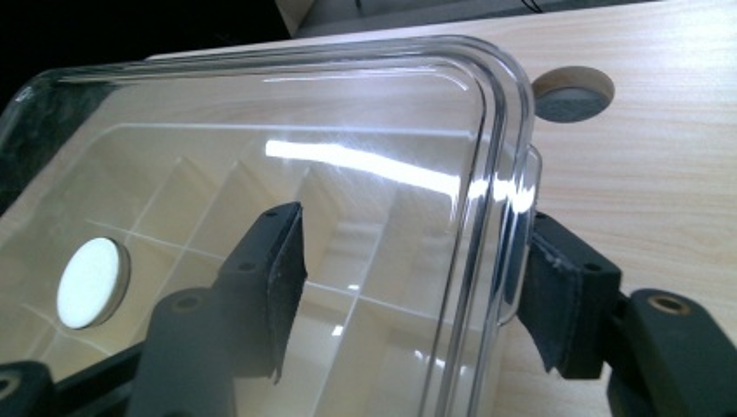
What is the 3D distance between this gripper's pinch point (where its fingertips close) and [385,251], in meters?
0.06

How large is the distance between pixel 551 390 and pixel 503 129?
0.12 metres

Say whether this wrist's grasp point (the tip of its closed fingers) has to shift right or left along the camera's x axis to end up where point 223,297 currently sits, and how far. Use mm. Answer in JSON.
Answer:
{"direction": "left", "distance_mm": 36}

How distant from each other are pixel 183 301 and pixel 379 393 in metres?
0.13

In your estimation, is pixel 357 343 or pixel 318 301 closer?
pixel 357 343

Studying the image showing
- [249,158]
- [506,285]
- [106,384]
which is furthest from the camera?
[249,158]

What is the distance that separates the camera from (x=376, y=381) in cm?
17.8

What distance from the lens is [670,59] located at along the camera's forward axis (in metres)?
0.22

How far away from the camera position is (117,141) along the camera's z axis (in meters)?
0.26

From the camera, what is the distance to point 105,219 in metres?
0.26

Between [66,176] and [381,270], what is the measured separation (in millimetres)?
235

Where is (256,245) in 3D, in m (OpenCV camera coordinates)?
(-0.024, 0.008, 0.083)

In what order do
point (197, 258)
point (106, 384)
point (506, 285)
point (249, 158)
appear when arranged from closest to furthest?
1. point (106, 384)
2. point (506, 285)
3. point (197, 258)
4. point (249, 158)

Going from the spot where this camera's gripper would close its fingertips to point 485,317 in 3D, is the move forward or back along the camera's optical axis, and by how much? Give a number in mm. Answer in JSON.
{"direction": "back", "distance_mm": 30}

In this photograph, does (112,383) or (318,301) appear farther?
(318,301)

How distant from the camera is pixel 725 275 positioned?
0.16 m

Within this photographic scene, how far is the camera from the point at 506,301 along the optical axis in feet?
0.27

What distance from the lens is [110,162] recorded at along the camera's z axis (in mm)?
265

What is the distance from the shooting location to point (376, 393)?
6.93 inches

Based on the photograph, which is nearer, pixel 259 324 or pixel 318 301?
pixel 259 324

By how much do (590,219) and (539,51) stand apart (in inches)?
5.25

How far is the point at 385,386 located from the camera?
17.6 cm

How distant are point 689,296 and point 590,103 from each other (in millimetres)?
128

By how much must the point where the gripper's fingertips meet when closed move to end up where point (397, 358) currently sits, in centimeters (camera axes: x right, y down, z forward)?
(0.6, 6.4, 6.9)

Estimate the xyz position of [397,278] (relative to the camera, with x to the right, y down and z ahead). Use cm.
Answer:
(1.3, 3.0, 16.4)

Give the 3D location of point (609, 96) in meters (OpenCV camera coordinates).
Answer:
(0.148, -0.069, 0.228)

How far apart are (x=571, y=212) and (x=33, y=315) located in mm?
320
